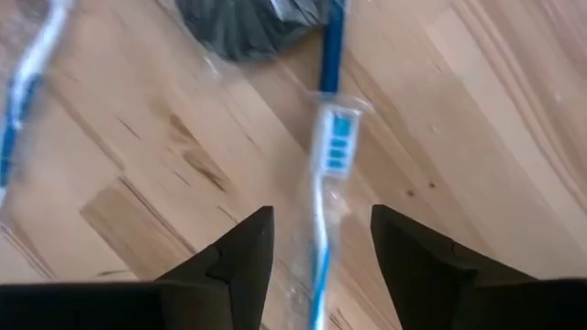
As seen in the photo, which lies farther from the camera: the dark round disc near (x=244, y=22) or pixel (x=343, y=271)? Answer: Pixel (x=343, y=271), it's more distant.
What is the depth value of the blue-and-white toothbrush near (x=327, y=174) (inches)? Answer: Around 6.5 inches.
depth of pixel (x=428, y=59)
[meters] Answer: The camera is 0.152 meters from pixel (x=428, y=59).
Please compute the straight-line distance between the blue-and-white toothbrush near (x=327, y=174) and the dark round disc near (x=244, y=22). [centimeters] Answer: About 9.0 centimeters.
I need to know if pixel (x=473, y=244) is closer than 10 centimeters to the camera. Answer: No.
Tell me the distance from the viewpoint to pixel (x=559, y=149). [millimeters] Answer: Estimated at 155 millimeters.
